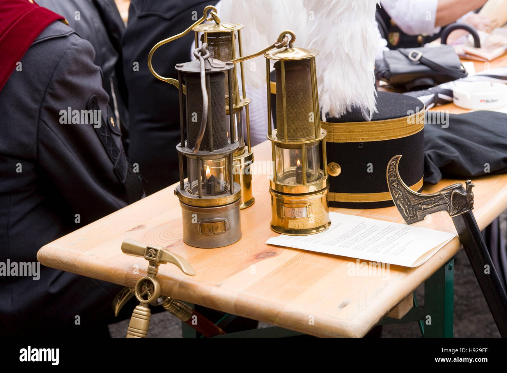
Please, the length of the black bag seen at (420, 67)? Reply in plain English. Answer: The longest visible dimension of the black bag seen at (420, 67) is 0.2m.
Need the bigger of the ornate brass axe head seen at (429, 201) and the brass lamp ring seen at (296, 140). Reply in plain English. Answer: In reality, between the ornate brass axe head seen at (429, 201) and the brass lamp ring seen at (296, 140), the bigger object is the ornate brass axe head.
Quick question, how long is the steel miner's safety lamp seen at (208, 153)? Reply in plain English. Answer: The physical length of the steel miner's safety lamp seen at (208, 153) comes to roughly 0.3m.
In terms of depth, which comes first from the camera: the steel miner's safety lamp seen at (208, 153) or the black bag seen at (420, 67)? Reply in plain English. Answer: For the steel miner's safety lamp seen at (208, 153) versus the black bag seen at (420, 67), closer to the camera is the steel miner's safety lamp.
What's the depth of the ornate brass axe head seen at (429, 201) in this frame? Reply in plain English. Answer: The ornate brass axe head seen at (429, 201) is at a depth of 1.3m.
